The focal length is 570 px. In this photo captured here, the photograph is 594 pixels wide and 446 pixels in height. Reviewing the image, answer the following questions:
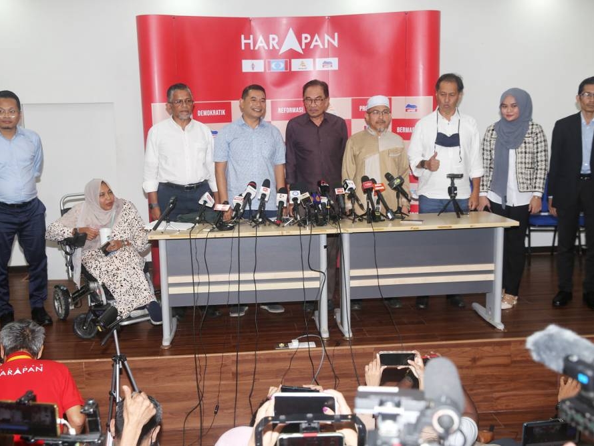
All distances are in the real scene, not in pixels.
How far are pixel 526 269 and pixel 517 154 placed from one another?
6.56ft

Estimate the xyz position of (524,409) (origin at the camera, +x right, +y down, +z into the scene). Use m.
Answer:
(1.57, 1.29, 3.97)

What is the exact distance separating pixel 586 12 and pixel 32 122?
618 cm

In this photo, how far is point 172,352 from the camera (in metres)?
3.94

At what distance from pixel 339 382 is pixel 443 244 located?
1.27 m

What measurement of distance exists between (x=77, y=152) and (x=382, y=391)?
18.7ft

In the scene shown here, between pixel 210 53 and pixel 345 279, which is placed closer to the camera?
pixel 345 279

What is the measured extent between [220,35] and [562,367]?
5.03 metres

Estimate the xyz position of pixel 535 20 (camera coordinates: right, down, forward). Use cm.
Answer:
(262, -223, 634)

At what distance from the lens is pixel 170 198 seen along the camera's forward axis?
4.75 metres

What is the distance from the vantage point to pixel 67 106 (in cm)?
614

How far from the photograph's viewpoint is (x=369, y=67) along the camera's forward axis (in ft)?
18.6

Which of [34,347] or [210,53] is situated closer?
[34,347]

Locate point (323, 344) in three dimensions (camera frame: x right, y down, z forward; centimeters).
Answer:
(18, 85, 400)

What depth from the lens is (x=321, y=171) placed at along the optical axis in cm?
474

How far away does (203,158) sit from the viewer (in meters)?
4.84

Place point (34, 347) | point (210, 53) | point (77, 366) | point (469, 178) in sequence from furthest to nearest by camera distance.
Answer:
point (210, 53) > point (469, 178) > point (77, 366) > point (34, 347)

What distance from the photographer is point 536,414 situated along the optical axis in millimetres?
3944

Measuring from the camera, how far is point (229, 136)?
15.3 ft

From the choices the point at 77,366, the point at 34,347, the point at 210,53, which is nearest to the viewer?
the point at 34,347

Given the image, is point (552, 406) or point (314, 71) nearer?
point (552, 406)

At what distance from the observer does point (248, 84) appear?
565 centimetres

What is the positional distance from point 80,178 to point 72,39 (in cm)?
147
